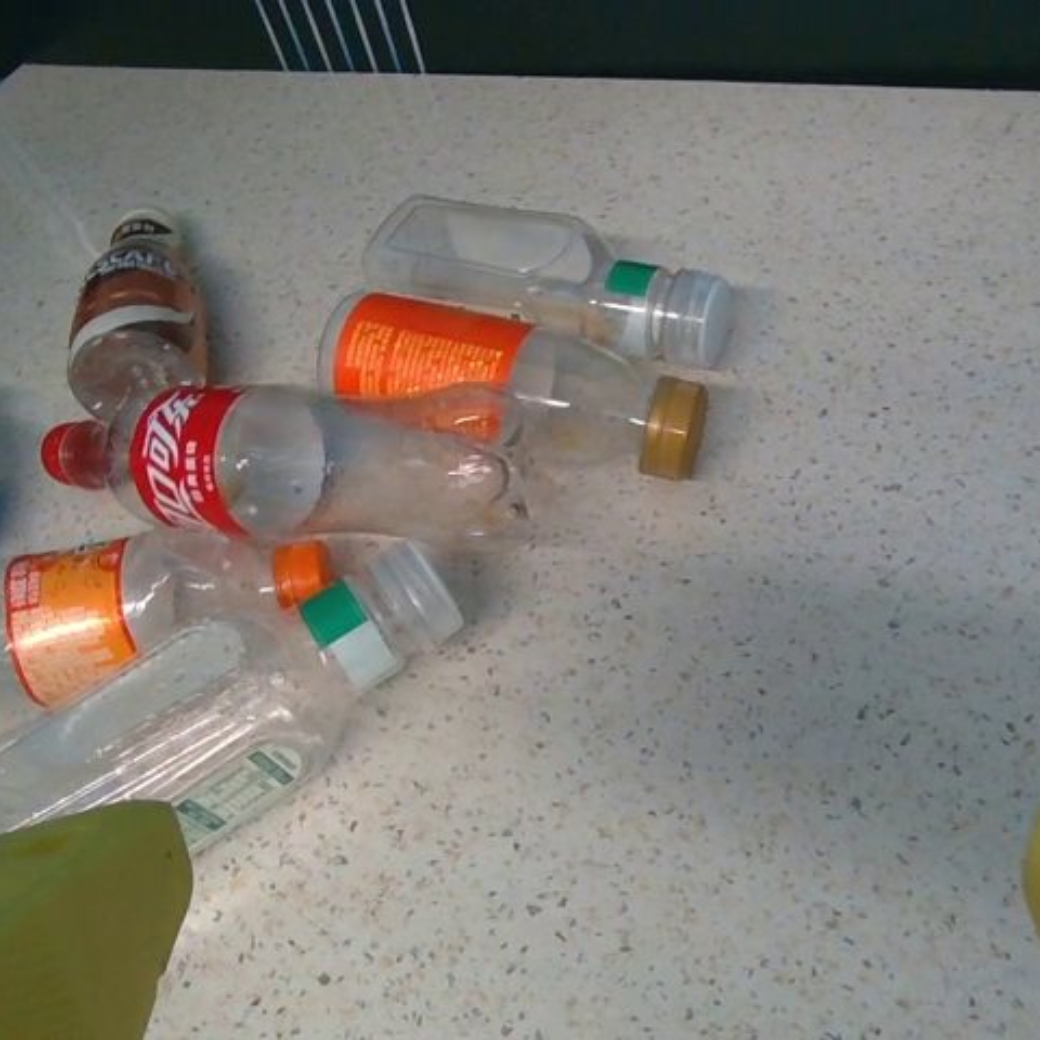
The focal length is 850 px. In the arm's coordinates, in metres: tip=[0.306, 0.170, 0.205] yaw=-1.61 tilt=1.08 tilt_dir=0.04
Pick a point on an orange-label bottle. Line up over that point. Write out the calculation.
Orange-label bottle: pixel (63, 607)
Spot straight below the gripper: (693, 1016)
Error right in the image ≈ -0.213 m
Error up in the image ≈ 0.125 m
Image right, in the arm's axes = (cos(yaw), sin(yaw)) = (cos(-1.61), sin(-1.61)) = (-0.039, -0.999)
Image up, in the arm's axes = (-sin(yaw), cos(yaw)) = (0.999, -0.039)
Move = error right × image right + error up × image up = -0.213 × (-0.039, -0.999) + 0.125 × (0.999, -0.039) = (0.133, 0.208) m
New position = tip + move = (0.306, 0.170) + (0.133, 0.208) = (0.439, 0.378) m
Distance to move = √(0.133² + 0.208²) = 0.247 m
Lined up to begin with (within 0.02 m)? 0.247 ≥ 0.02, so no
